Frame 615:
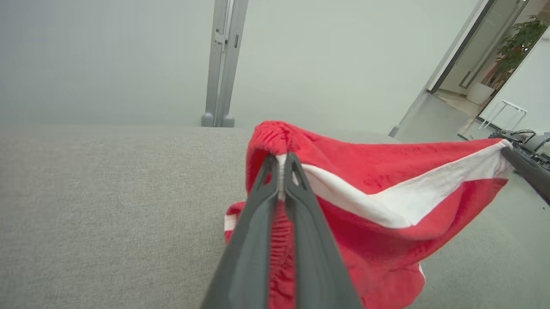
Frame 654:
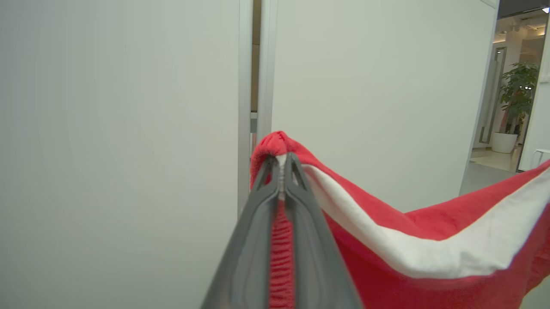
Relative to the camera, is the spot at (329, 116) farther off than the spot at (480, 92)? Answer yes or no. no
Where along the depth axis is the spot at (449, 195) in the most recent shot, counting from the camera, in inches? 36.4 inches
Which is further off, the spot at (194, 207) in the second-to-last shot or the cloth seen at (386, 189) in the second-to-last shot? the spot at (194, 207) in the second-to-last shot
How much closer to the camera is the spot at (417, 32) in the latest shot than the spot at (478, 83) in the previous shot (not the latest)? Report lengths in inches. 133.6 inches
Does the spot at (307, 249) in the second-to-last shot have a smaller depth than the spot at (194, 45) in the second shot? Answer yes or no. yes
